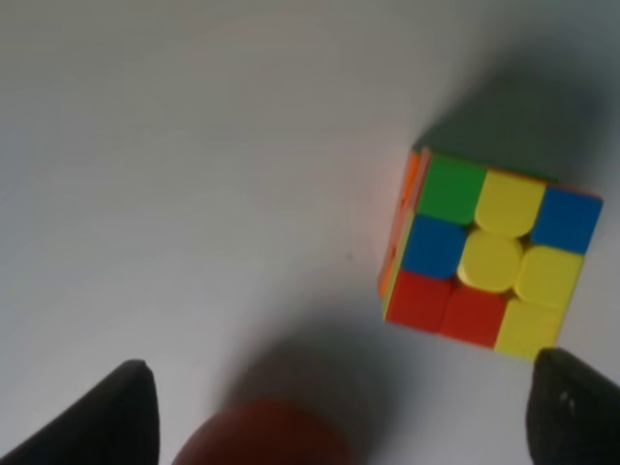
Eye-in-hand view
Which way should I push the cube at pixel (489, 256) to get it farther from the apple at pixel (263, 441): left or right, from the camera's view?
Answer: right
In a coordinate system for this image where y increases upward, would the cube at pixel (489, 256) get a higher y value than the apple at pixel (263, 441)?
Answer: yes
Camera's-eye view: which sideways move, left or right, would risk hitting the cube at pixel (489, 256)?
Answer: right
